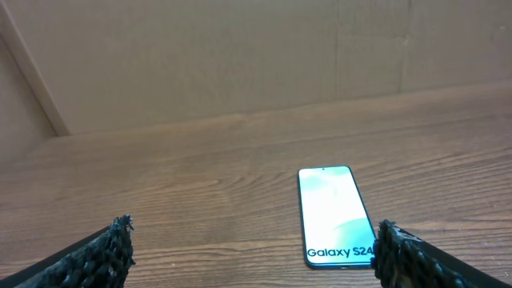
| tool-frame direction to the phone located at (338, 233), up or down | Down. |
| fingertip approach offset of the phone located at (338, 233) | 14.0 cm. |
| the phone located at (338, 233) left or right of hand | Right. |
